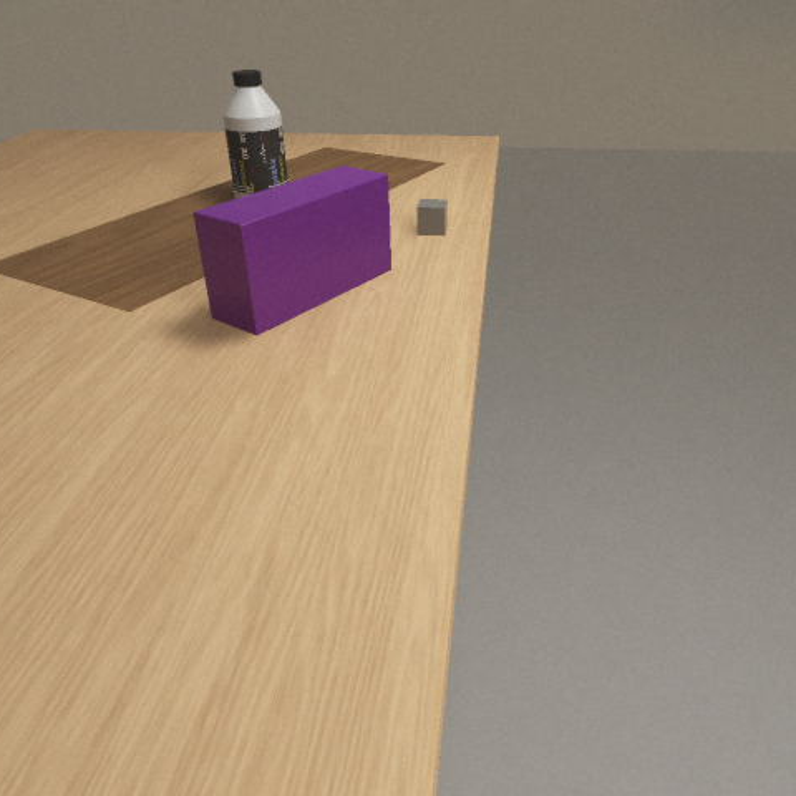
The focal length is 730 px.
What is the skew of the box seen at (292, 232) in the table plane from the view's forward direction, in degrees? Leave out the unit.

39

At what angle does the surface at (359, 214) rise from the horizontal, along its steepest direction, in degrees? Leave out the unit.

90

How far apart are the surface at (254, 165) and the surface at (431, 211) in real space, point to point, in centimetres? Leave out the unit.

22

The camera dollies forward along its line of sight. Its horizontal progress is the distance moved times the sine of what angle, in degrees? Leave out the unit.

58

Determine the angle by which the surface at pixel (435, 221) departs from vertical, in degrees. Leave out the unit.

0

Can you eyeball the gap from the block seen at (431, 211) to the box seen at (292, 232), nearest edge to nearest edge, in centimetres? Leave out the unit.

9

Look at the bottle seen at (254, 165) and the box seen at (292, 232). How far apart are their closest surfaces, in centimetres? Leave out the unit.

20

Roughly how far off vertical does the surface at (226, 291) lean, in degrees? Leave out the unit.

0

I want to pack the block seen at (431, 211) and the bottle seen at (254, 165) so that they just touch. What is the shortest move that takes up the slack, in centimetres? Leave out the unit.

18

